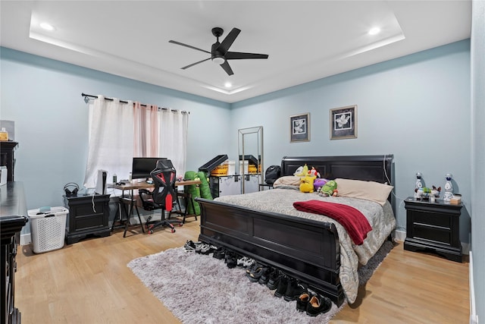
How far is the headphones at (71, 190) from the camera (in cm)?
374.3
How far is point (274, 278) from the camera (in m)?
2.238
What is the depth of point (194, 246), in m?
3.158
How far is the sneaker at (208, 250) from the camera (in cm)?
303.9
